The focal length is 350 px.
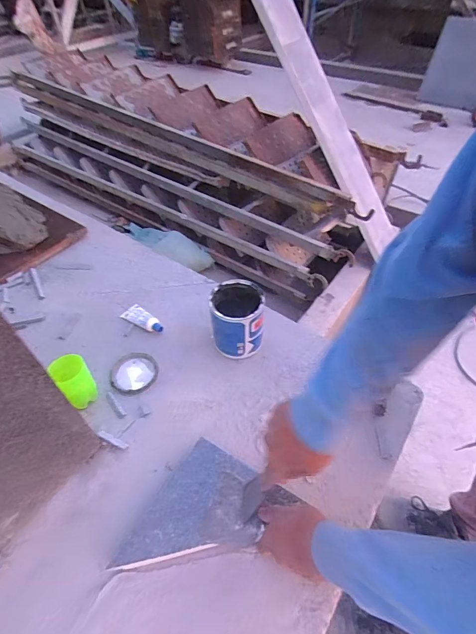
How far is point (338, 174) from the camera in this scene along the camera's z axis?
5.047 feet

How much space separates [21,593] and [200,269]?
1.688 metres

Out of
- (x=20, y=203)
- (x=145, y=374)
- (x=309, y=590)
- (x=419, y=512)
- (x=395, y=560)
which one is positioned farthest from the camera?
(x=20, y=203)

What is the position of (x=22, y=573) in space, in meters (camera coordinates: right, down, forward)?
(-0.294, 0.349, 0.479)

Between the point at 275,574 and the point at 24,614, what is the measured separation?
328mm

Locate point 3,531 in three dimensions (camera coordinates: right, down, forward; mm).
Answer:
(-319, 291, 478)

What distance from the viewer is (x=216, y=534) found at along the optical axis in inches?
19.07

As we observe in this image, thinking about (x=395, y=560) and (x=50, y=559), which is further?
(x=50, y=559)

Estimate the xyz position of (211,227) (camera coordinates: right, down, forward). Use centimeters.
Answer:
(-14.5, -49.8, 194.7)

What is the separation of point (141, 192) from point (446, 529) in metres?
2.172

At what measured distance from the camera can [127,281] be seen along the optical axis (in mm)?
864

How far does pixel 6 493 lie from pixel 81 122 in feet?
8.547

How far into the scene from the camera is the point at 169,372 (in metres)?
0.689

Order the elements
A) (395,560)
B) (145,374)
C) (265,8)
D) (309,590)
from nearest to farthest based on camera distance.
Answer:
(395,560), (309,590), (145,374), (265,8)

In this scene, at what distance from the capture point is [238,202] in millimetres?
1853

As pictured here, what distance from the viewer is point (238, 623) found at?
0.442 meters

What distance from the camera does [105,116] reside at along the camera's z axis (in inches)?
87.25

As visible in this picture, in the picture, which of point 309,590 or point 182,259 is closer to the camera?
point 309,590

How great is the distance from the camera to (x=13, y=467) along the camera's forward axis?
44.3cm

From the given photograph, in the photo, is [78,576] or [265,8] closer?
[78,576]

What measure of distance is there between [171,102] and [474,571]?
2352mm

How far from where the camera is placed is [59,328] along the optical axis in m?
0.769

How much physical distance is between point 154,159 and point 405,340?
2046 mm
